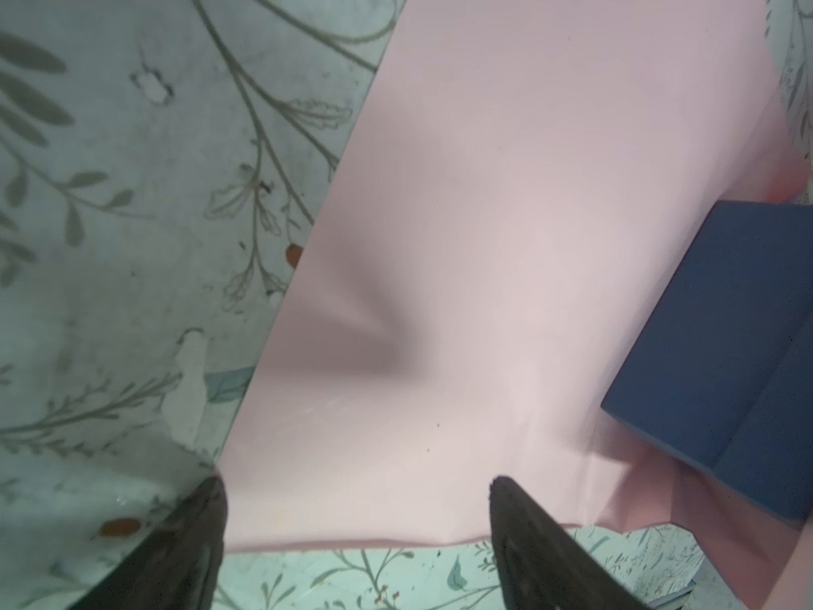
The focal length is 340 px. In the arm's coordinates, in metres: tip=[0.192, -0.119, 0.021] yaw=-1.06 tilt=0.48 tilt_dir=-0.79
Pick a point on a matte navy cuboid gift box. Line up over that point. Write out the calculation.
Matte navy cuboid gift box: at (746, 379)
Spot straight below the gripper: (328, 446)
Gap right in the picture ≈ 0.183 m
Gap up in the picture ≈ -0.002 m
Picture right, in the arm's axes = (cos(yaw), sin(yaw)) = (cos(-1.06), sin(-1.06)) = (0.489, -0.872)
Picture up, in the arm's axes = (-sin(yaw), cos(yaw)) = (0.872, 0.489)
Move = gap right × picture right + gap up × picture up = 0.183 × (0.489, -0.872) + (-0.002) × (0.872, 0.489) = (0.088, -0.161) m
Goal = tip + move = (0.192, -0.119) + (0.088, -0.161) = (0.280, -0.280) m
Distance to move = √(0.088² + (-0.161)²) = 0.183 m
Already lined up (within 0.02 m)? 0.183 ≥ 0.02, so no
